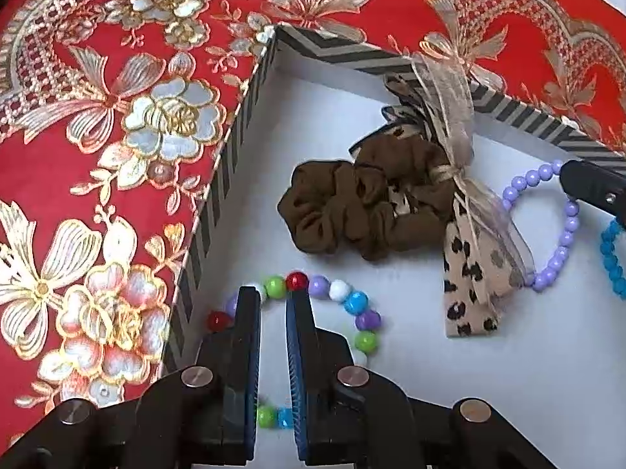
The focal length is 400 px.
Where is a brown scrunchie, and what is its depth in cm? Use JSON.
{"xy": [380, 202], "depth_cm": 16.8}
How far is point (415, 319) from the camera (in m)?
0.168
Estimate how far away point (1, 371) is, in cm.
13.9
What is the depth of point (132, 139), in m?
0.188
